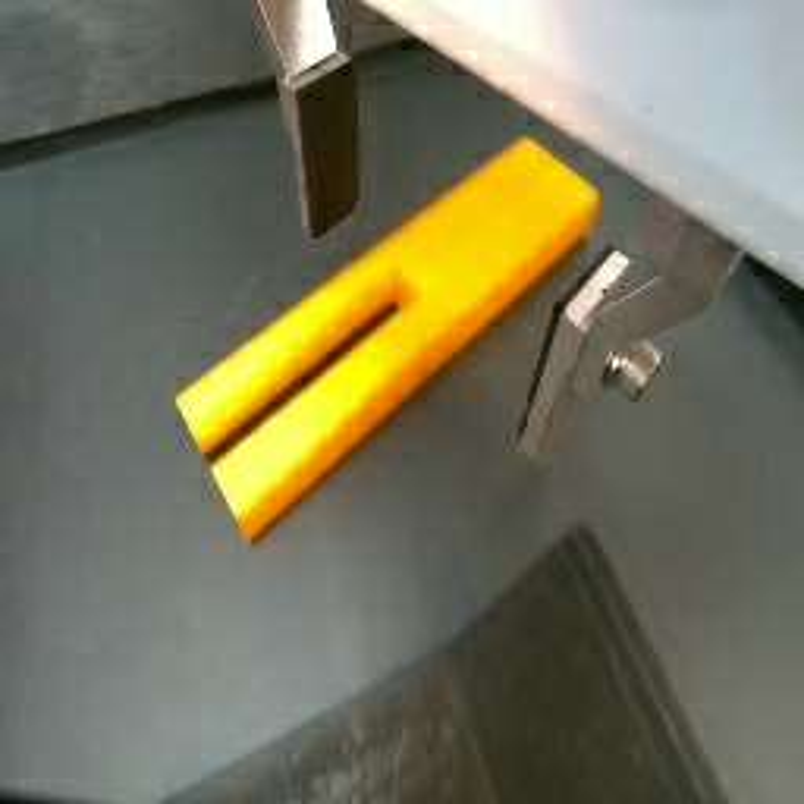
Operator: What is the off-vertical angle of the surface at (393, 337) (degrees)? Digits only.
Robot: 89
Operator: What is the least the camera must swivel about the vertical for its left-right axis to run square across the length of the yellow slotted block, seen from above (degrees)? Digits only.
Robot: 50
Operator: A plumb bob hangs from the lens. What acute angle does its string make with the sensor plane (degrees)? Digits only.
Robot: 55
